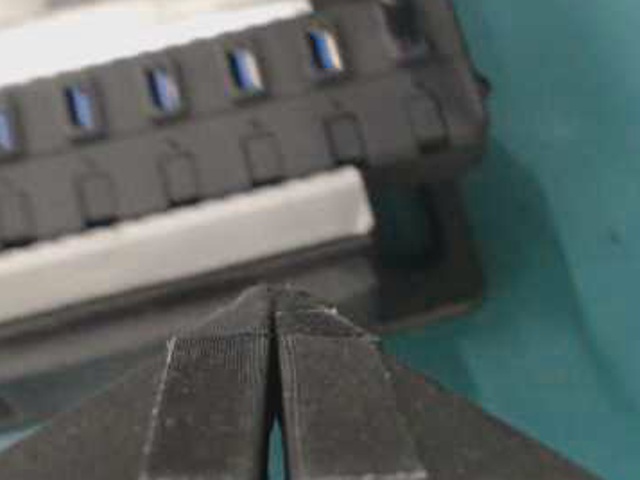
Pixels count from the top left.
the spot at pixel (318, 187) depth (from camera) - 27.8 cm.
range to the spot at pixel (226, 45) - 29.3 cm.
sensor-to-spot at pixel (81, 246) distance - 27.4 cm.
the spot at pixel (323, 60) distance from viewpoint - 29.2 cm.
viewer distance to the spot at pixel (409, 13) - 27.7 cm.
est. distance the spot at pixel (95, 185) to the spot at pixel (226, 45) - 4.8 cm.
the spot at pixel (95, 185) distance to camera - 27.9 cm.
